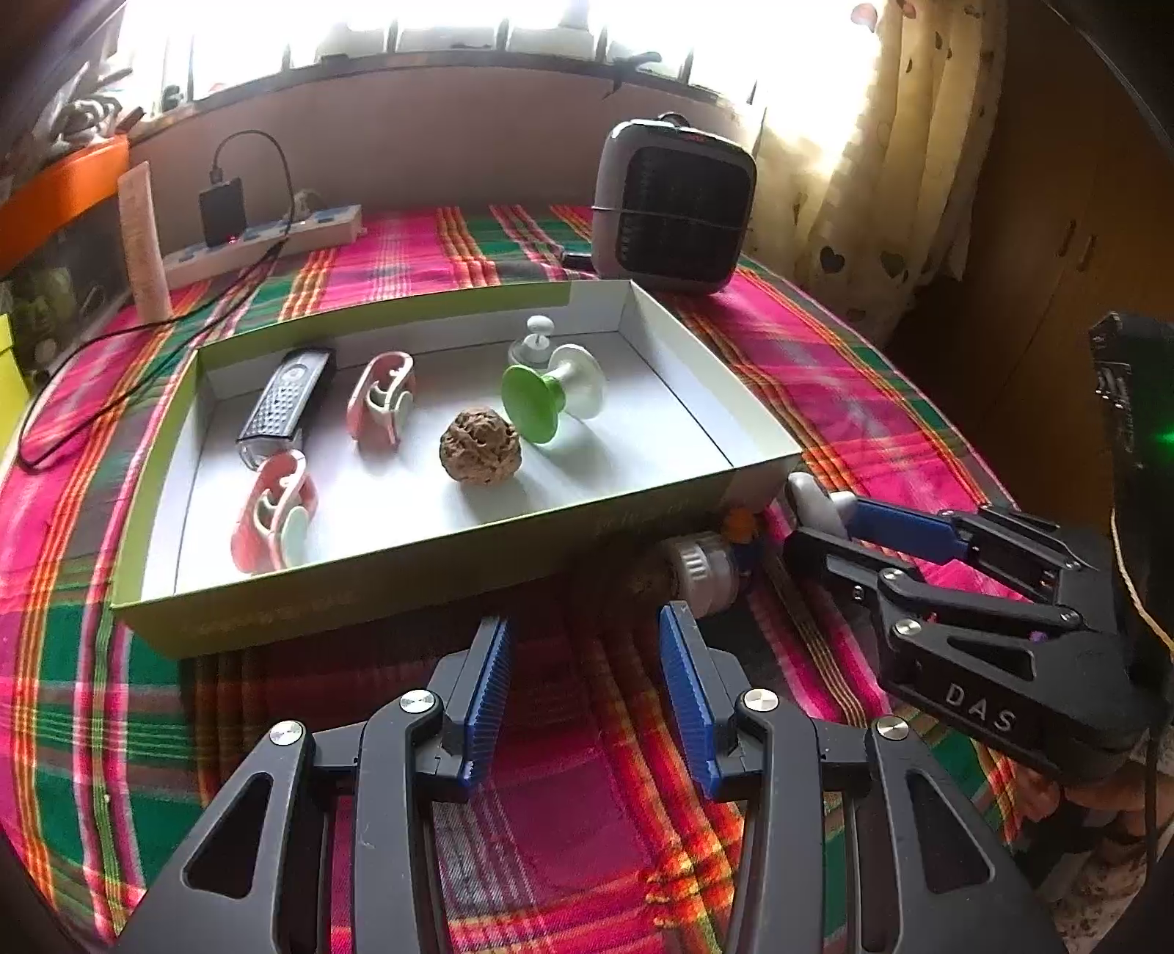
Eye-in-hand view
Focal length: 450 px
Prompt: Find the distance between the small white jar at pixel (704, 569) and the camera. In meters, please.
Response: The small white jar at pixel (704, 569) sits about 0.127m away.

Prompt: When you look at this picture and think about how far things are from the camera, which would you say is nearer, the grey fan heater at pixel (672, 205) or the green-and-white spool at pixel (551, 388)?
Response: Pretty sure it's the green-and-white spool.

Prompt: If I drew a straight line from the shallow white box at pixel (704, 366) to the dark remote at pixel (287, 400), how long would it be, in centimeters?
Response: That's roughly 18.1cm.

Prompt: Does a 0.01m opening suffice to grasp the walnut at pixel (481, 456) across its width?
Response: no

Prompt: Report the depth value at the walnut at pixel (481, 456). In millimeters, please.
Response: Approximately 147mm.

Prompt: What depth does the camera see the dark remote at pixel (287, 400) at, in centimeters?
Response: The depth is 14.9cm.

